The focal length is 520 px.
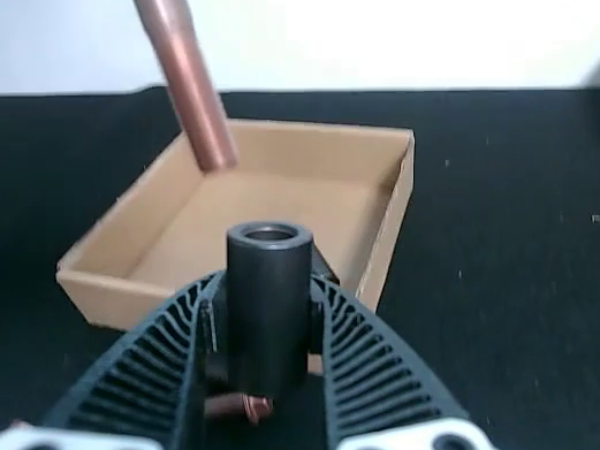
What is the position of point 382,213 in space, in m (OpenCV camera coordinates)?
(0.053, -0.007, 0.332)

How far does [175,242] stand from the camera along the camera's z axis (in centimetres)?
33.9

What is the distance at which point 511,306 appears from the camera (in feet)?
0.859

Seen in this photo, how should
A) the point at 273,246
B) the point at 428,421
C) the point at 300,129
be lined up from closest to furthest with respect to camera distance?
the point at 428,421 < the point at 273,246 < the point at 300,129

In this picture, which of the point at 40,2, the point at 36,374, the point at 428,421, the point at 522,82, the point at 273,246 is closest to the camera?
the point at 428,421

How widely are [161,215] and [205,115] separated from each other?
0.822 feet

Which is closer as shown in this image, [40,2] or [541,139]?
[541,139]

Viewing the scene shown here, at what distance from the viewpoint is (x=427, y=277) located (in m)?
0.285

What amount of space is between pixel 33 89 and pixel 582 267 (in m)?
0.580

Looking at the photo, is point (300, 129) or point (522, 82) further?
point (522, 82)

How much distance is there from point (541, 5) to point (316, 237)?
25.5cm

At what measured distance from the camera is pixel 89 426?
0.082 m

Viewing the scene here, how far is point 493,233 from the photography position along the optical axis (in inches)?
11.95

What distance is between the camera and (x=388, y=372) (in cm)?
9.5

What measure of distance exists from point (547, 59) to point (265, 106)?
240 millimetres

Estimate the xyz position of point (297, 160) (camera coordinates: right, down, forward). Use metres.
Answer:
(-0.002, -0.045, 0.364)

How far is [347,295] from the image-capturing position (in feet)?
0.401

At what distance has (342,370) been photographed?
9.7cm

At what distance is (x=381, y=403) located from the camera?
0.088 m

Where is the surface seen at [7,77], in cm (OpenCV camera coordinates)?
(-33.5, -16.9, 59.1)

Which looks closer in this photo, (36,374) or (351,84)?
(36,374)

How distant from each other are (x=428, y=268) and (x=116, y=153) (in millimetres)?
294

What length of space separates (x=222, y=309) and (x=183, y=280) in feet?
0.645
